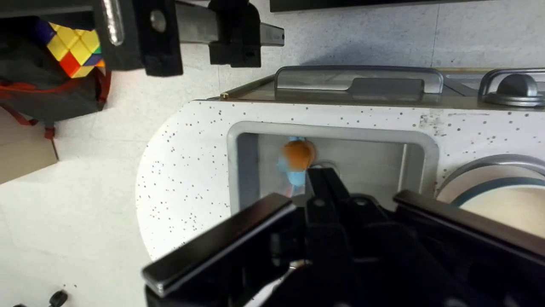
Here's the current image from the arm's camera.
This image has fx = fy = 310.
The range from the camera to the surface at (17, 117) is 109 cm.
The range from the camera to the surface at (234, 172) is 44 cm.
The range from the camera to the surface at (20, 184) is 142 cm.
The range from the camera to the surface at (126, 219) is 129 cm.
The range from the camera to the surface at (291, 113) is 38 cm.
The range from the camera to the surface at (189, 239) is 50 cm.
